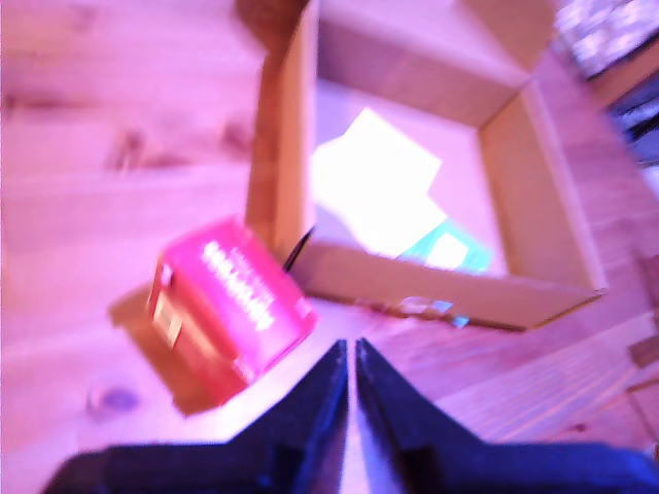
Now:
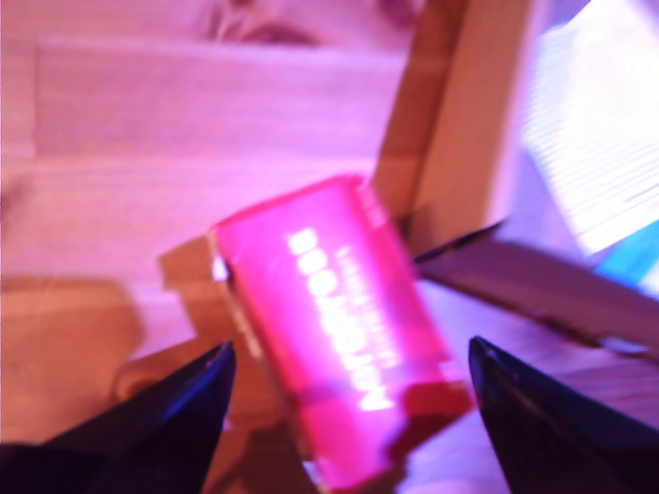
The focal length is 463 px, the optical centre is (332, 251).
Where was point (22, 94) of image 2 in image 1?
out of view
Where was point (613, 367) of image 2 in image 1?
[417, 328]
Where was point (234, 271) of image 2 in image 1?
[175, 270]
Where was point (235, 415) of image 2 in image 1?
[177, 399]
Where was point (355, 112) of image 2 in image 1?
[224, 200]
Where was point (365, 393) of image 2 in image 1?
[257, 321]
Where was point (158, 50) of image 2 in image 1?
[84, 178]
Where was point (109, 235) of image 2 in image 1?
[69, 297]
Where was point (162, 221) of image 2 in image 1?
[105, 283]
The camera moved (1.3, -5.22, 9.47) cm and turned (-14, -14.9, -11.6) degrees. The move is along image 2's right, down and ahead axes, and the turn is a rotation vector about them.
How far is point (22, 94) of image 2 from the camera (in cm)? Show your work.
Same point in image 1: out of view, so can't triangulate
Estimated depth ≈ 16.3 cm
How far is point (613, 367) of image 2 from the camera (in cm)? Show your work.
Same point in image 1: (417, 328)
Lens distortion: small
Without the rotation = (417, 328) rotated by (14, 14.9, 11.6) degrees = (541, 245)
Parallax in y = 245 - 367 = -122 px
Pixels from centre = 245 - 251 = -6 px
Depth = (focal length × move down - pixels from centre × move ahead) / parallax = (463 × (-5.22) - (-6) × 9.47) / (-122) = (-2416.86 - (-56.82)) / (-122) = -2360.04 / (-122) = 19.3 cm
